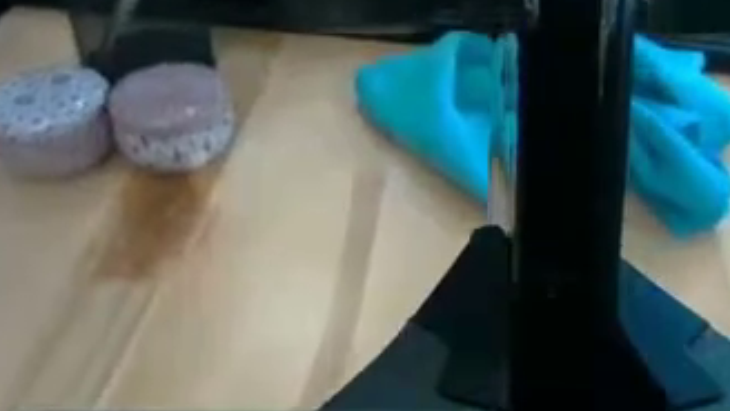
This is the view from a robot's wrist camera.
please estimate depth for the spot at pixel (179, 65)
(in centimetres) 42.6cm
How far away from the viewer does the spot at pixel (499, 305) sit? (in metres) 0.080m
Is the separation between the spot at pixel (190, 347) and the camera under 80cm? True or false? True
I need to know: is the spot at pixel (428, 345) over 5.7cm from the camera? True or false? True
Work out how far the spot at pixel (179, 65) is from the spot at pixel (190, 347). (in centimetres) 16.9cm
